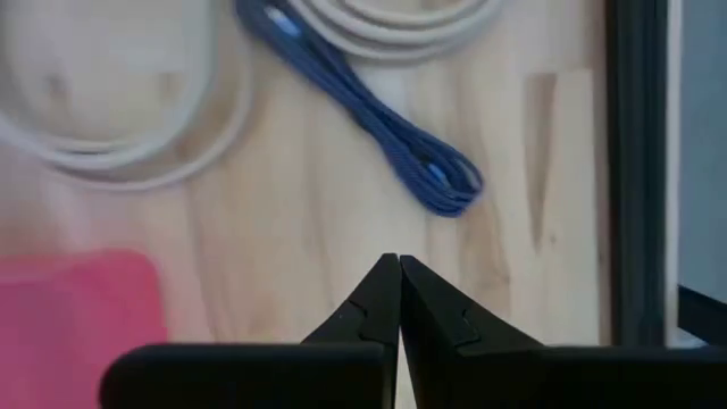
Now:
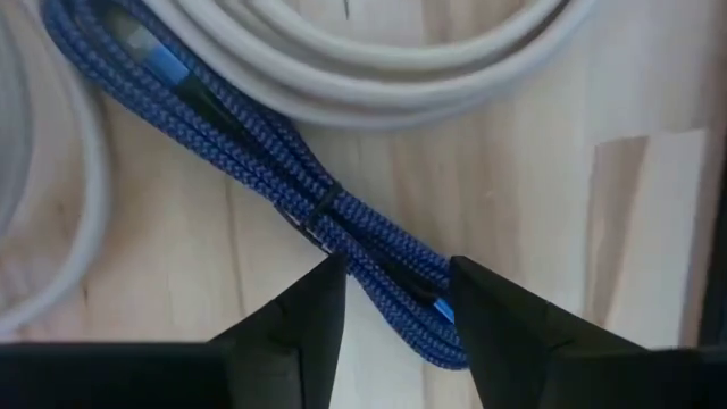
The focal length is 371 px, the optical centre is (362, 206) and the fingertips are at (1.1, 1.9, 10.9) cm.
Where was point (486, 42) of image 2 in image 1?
[454, 8]
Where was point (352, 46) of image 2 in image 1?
[378, 11]
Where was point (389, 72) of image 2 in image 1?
[399, 24]
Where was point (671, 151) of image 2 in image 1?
[572, 85]
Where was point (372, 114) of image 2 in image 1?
[391, 48]
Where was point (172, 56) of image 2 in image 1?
[290, 22]
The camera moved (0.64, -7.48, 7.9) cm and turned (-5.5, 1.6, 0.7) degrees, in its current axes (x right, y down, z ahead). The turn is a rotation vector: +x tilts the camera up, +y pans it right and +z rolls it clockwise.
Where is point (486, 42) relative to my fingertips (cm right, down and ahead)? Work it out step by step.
Same point in image 1: (454, 8)
Lens distortion: small
With the camera's turn undone = (454, 8) rotated by (5.5, -1.6, -0.7) degrees = (445, -40)
Parallax in y = -40 - 42 = -82 px
Pixels from centre = -40 - 206 = -246 px
Depth = (focal length · move down - pixels from centre · move ahead) / parallax = (371 · (-7.48) - (-246) · 7.9) / (-82) = (-2775.08 - (-1943.4)) / (-82) = -831.68 / (-82) = 10.1 cm
Right of the camera = (x - centre x) · depth / focal length = (486 - 362) · 10.1 / 371 = 3.4 cm
Down from the camera = (y - centre y) · depth / focal length = (42 - 206) · 10.1 / 371 = -4.5 cm
Offset = (right, down, depth) - fingertips = (3.4, -4.5, 10.1) - (1.1, 1.9, 10.9) = (2.3, -6.4, -0.8) cm
Between the fingers? no
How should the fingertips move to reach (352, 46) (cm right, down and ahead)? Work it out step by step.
Same point in image 1: (378, 11)
Lens distortion: small
With the camera's turn undone = (378, 11) rotated by (5.5, -1.6, -0.7) degrees = (366, -37)
Parallax in y = -37 - 46 = -83 px
Pixels from centre = -37 - 206 = -243 px
Depth = (focal length · move down - pixels from centre · move ahead) / parallax = (371 · (-7.48) - (-243) · 7.9) / (-83) = (-2775.08 - (-1919.7)) / (-83) = -855.38 / (-83) = 10.3 cm
Right of the camera = (x - centre x) · depth / focal length = (352 - 362) · 10.3 / 371 = -0.3 cm
Down from the camera = (y - centre y) · depth / focal length = (46 - 206) · 10.3 / 371 = -4.4 cm
Offset = (right, down, depth) - fingertips = (-0.3, -4.4, 10.3) - (1.1, 1.9, 10.9) = (-1.4, -6.3, -0.6) cm
Between the fingers? no
